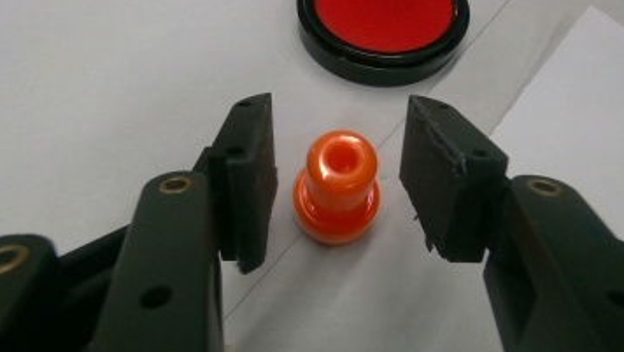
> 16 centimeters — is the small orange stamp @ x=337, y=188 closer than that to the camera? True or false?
true
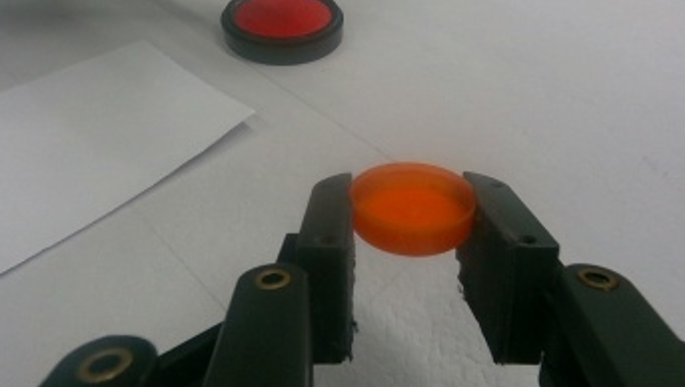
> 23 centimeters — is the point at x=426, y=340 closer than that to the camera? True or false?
true
